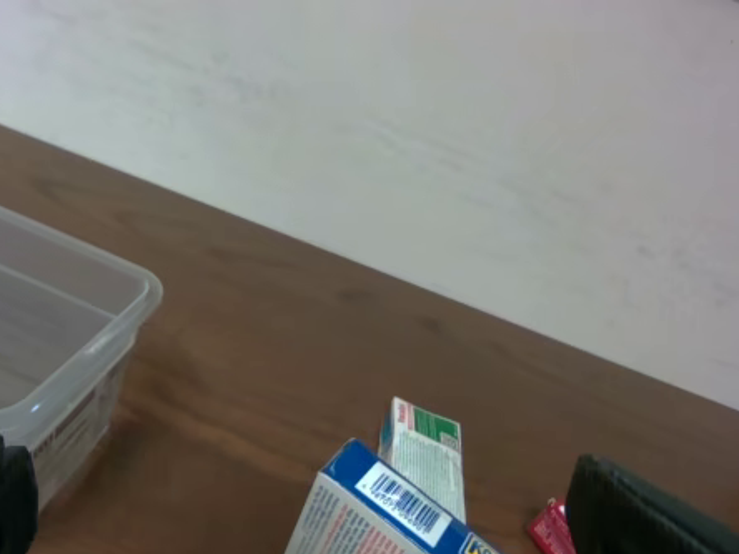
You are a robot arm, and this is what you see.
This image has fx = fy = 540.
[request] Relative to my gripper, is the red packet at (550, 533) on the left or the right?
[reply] right
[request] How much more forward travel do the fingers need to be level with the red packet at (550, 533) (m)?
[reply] 0.171
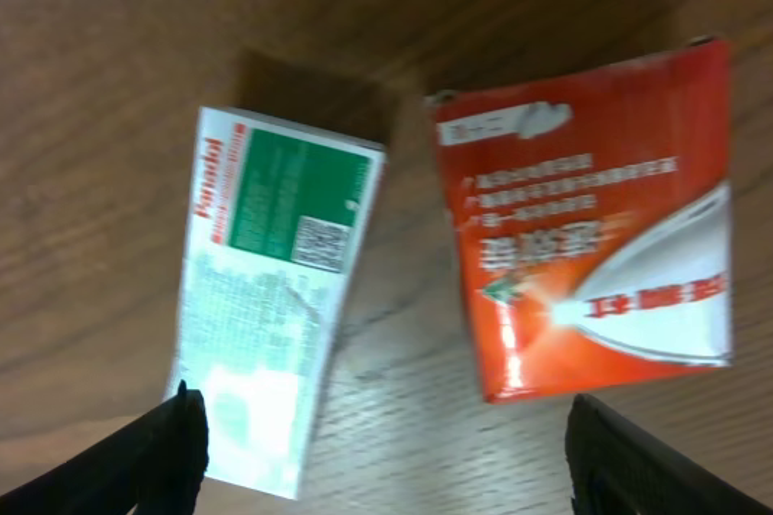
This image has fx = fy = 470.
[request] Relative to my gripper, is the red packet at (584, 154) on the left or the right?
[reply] right
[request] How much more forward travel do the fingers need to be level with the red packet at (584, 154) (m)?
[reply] 0.040
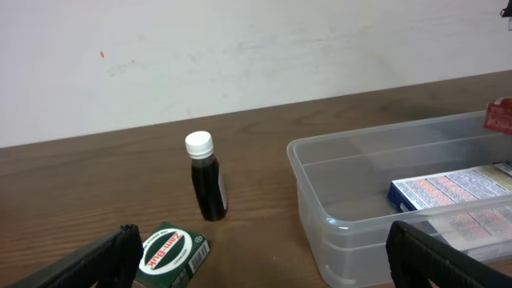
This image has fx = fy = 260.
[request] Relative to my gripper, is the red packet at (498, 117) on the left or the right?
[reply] right
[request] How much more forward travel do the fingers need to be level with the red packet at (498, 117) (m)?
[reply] 0.188
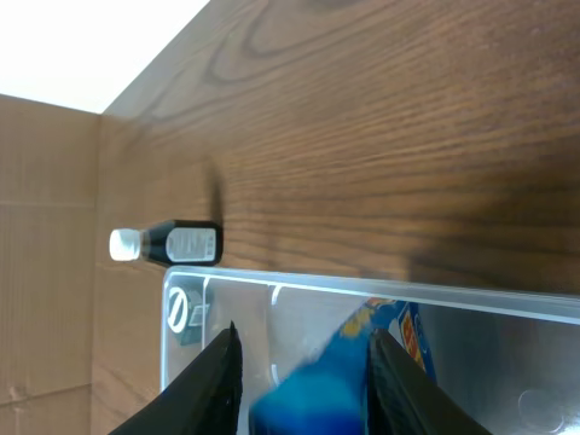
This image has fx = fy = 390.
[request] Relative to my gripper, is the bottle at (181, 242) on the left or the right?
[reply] left
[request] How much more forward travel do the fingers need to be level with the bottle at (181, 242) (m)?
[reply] 0.284
